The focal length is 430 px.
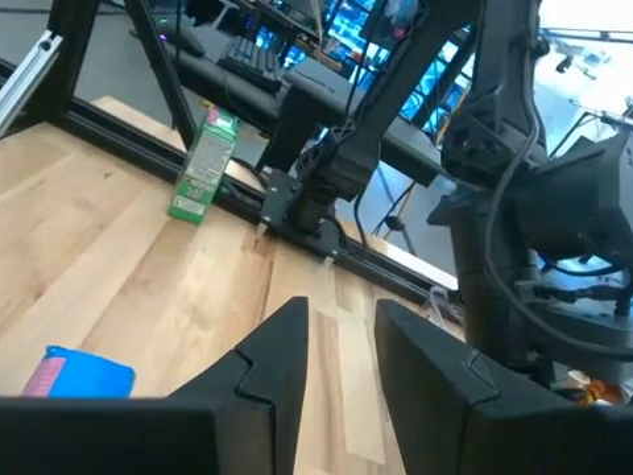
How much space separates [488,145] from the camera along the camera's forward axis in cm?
31.3

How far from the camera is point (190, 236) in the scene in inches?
19.77

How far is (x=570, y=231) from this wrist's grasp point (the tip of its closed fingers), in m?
0.21

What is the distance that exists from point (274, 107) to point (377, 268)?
49.1 cm

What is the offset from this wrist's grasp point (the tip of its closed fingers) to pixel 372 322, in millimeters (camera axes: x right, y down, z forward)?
(64, 92, 448)

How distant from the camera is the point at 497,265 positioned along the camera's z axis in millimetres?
294

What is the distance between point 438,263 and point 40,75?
132.20 inches

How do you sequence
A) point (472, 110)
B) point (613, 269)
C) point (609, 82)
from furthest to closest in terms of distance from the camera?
point (609, 82) → point (472, 110) → point (613, 269)

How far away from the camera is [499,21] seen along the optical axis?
370mm

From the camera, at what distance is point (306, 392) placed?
0.40 meters

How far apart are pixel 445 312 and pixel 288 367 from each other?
2.113 feet

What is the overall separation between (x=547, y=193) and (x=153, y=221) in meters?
0.40

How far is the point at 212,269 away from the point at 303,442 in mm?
209

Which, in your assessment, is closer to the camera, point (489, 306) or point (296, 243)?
point (489, 306)

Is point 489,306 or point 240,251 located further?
point 240,251

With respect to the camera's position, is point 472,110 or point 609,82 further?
point 609,82

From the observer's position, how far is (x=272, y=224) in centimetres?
58.3

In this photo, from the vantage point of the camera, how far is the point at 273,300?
0.48 metres

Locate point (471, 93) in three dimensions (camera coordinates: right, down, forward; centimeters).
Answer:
(13.2, -12.3, 36.5)

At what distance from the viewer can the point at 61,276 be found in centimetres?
35.5

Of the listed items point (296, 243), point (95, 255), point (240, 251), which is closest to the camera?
point (95, 255)

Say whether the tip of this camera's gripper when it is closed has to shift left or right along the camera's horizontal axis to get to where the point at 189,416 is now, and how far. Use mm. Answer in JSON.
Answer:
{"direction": "left", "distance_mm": 19}

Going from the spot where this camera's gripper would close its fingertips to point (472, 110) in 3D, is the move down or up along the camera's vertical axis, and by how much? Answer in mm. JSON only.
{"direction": "up", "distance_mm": 121}

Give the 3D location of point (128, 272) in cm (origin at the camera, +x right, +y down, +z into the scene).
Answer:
(-17.7, 3.3, 40.0)

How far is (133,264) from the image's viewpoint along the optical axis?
1.353ft

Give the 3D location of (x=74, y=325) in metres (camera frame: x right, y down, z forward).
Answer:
(-0.186, 0.067, 0.324)

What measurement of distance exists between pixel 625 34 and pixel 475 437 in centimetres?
538.9
